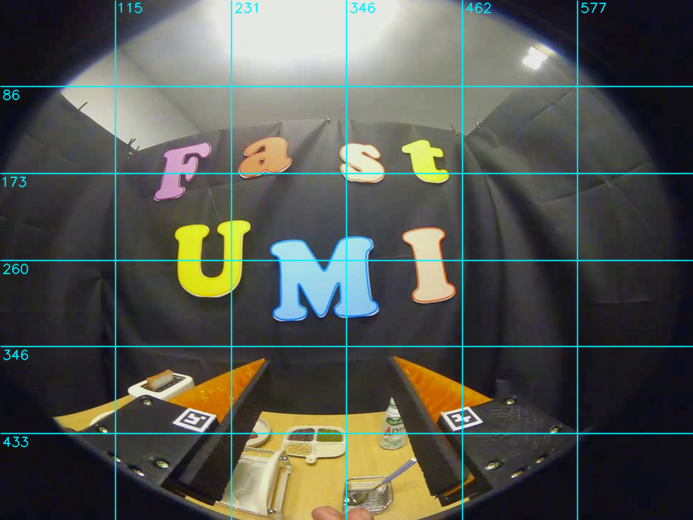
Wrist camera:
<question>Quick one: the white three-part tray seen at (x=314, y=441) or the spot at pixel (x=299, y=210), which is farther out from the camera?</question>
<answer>The spot at pixel (x=299, y=210)</answer>
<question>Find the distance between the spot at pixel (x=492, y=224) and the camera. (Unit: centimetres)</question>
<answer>About 82.2cm</answer>
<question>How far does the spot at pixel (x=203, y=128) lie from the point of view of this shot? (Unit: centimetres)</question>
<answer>About 188.8cm</answer>
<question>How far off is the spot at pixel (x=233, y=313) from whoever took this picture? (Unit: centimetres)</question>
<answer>About 71.8cm</answer>
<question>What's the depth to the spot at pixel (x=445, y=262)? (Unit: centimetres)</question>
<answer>About 81.5cm</answer>
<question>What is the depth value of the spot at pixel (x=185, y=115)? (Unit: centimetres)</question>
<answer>About 160.3cm</answer>
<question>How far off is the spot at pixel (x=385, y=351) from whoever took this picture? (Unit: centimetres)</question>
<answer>About 73.6cm</answer>
